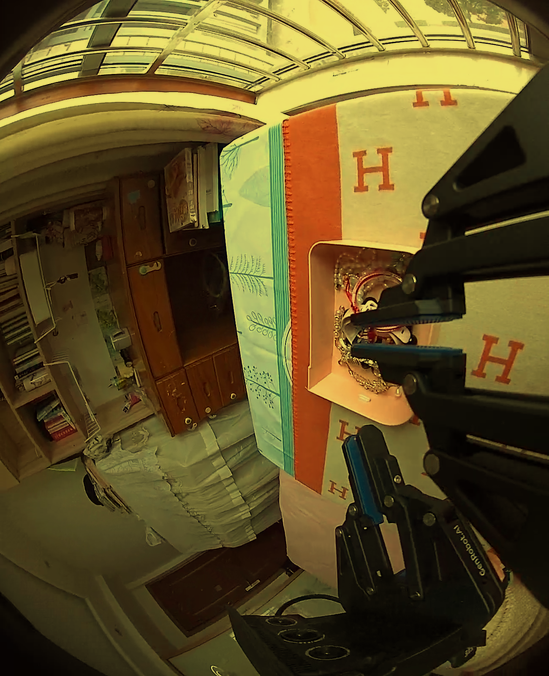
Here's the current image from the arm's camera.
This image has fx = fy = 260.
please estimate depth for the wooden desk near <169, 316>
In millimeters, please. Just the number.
972

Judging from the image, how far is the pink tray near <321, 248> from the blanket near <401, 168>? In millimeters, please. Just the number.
115

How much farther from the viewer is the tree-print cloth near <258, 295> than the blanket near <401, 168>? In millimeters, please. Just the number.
207

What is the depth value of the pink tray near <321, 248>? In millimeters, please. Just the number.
243

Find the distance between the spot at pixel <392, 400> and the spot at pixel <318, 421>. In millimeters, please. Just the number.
156

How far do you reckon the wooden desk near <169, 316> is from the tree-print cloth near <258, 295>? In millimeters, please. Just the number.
730

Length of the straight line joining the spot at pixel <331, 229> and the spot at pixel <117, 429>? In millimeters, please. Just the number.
1460

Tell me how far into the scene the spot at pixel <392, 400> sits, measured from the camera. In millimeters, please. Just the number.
274

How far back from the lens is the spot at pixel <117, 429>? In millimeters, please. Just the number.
1120

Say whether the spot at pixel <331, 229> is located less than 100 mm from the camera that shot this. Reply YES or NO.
NO

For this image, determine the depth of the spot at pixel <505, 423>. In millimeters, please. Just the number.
41

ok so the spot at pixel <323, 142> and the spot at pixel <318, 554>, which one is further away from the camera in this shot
spot at pixel <318, 554>

